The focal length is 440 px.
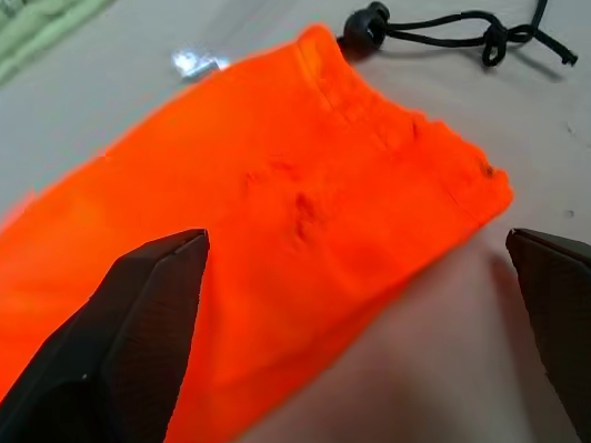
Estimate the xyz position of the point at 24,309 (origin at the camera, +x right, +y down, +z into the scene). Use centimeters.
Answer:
(-8.2, 2.7, 13.7)

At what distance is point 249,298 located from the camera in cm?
11.0

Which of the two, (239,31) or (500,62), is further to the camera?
(239,31)

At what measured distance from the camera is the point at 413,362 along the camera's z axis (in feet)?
0.318

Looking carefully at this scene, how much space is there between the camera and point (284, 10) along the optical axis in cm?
20.8

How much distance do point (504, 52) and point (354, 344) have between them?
3.86 inches

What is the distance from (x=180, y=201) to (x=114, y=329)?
0.245 ft

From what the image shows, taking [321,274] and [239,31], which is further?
[239,31]

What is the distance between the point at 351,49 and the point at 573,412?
0.138 m

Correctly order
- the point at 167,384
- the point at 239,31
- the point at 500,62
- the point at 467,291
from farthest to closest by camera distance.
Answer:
1. the point at 239,31
2. the point at 500,62
3. the point at 467,291
4. the point at 167,384

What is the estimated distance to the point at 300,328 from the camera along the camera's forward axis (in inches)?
4.02

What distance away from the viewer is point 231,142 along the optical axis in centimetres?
13.7

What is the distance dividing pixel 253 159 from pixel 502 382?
8.6 cm

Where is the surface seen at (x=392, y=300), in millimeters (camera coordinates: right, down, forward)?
(23, 19, 104)

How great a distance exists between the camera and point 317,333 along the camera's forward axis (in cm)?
10.1

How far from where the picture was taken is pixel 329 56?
0.457ft

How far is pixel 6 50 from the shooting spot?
36.3 centimetres

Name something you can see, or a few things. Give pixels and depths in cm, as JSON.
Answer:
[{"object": "pouch", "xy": [298, 199], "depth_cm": 11.5}]
